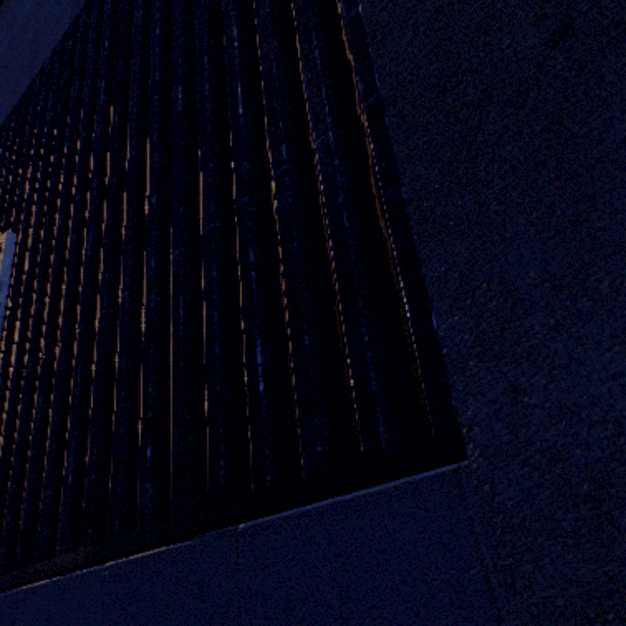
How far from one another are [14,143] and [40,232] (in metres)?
1.40

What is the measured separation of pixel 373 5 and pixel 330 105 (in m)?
0.34

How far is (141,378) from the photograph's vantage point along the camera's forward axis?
175 cm

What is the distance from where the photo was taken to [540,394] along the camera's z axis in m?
0.68

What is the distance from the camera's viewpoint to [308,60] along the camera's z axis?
1664mm

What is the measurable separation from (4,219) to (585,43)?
11.8 feet

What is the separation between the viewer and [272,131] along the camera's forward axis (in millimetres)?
1677

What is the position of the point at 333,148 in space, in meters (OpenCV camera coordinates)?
(0.06, -0.43, 1.45)

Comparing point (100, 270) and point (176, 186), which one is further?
point (100, 270)

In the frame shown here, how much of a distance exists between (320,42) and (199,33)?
0.85 meters

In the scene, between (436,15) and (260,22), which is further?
(260,22)

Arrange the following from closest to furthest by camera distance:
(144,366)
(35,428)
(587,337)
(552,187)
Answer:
(587,337) < (552,187) < (144,366) < (35,428)

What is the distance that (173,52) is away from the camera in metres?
2.40

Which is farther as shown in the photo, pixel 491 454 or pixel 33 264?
pixel 33 264

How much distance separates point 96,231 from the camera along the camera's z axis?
239 centimetres

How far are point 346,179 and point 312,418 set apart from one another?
607 mm

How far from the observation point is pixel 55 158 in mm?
3123

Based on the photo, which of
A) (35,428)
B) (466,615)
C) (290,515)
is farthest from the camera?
(35,428)

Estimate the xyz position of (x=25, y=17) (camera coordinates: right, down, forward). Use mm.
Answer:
(-2488, -2532, 4923)

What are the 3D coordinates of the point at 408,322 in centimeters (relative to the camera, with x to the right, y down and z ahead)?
(20, 2, 110)

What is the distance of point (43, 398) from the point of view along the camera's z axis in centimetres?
223

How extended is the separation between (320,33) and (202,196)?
0.61 metres

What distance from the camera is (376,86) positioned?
1.41 metres
